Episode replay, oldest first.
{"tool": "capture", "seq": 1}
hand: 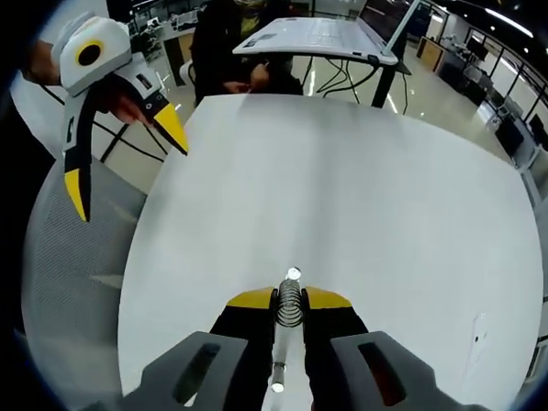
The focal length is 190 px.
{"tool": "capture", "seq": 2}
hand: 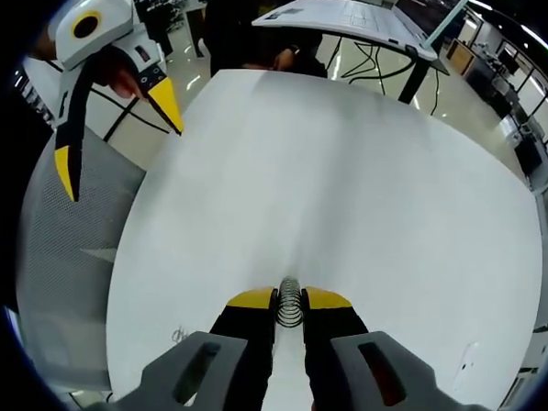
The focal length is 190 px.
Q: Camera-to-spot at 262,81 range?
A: 31.8 centimeters.
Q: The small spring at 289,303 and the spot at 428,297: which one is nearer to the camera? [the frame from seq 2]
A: The small spring at 289,303.
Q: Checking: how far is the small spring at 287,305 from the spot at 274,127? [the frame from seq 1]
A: 29.7 centimeters.
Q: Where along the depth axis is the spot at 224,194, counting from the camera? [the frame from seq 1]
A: 26.8 centimeters.
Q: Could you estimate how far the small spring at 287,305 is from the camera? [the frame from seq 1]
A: 10.7 centimeters.
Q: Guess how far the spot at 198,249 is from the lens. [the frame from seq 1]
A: 23.4 centimeters.
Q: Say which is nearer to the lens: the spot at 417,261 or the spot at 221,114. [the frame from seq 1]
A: The spot at 417,261.
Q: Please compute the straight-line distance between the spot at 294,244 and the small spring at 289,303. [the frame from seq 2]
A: 10.5 centimeters.
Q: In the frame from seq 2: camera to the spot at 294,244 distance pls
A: 21.0 centimeters.
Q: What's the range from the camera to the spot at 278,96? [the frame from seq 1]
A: 37.8 centimeters.
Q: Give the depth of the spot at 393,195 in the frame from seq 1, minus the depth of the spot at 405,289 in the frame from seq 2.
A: 7.5 centimeters.
